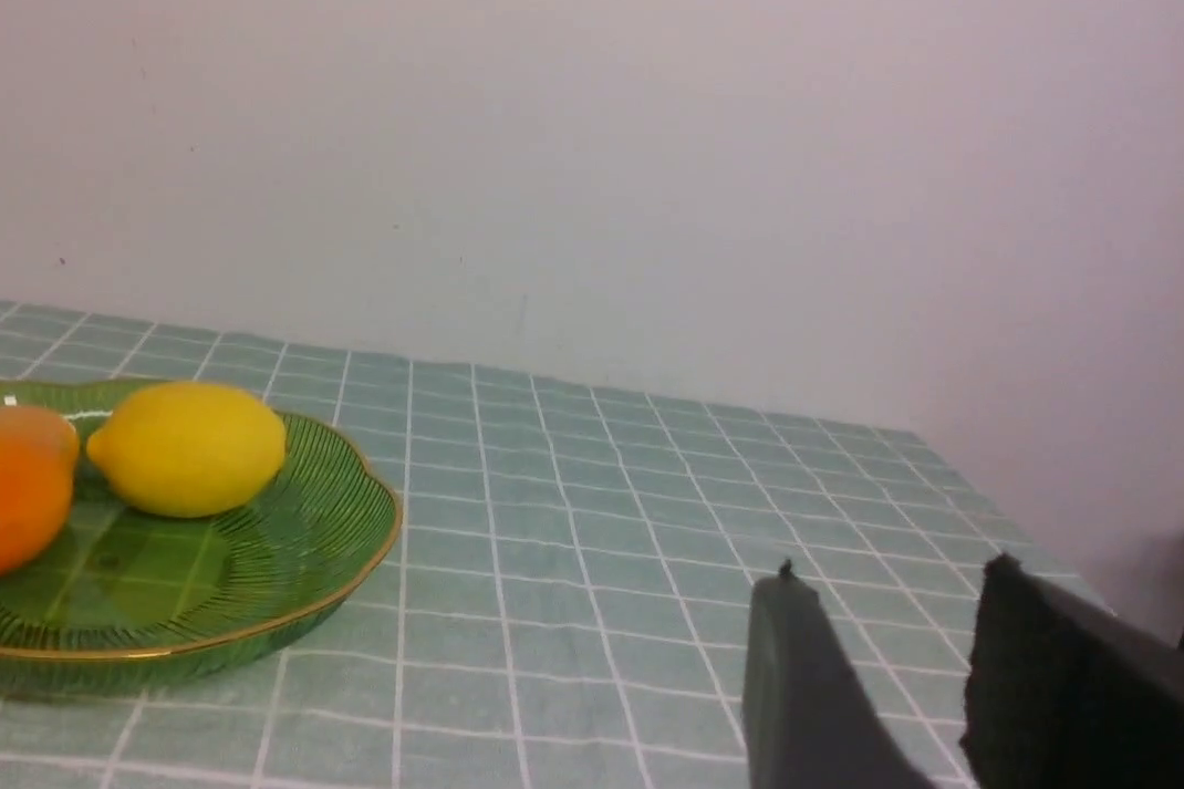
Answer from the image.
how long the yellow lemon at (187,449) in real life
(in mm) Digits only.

93

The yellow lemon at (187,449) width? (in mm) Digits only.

67

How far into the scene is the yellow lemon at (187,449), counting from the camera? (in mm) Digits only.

471

